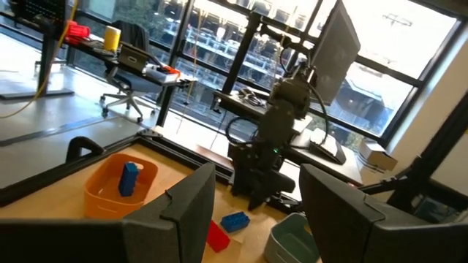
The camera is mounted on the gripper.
**Pushing the red block at (218, 240) in a straight line until it touches the blue block at (130, 172): which way does the red block at (218, 240) travel in the camera's view, left or right?**
left

**Imagine showing someone this image flipped left-to-right; which object would they see farther right, the red block at (218, 240) or the blue block at (130, 172)?**
the blue block

